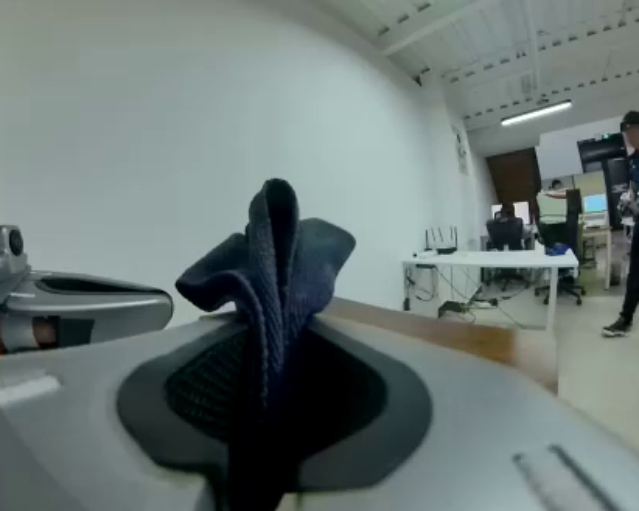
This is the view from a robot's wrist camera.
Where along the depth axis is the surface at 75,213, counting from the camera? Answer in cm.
Maybe 34.4cm.
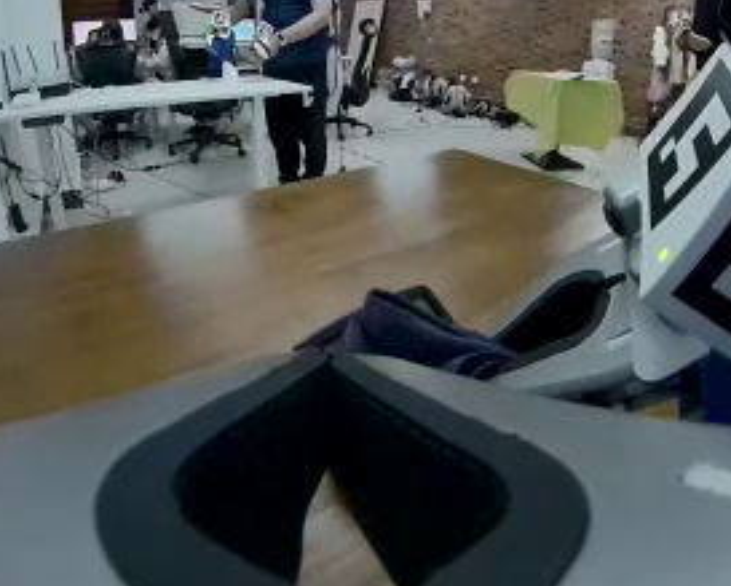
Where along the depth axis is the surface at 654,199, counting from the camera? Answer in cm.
Maybe 13.2cm.
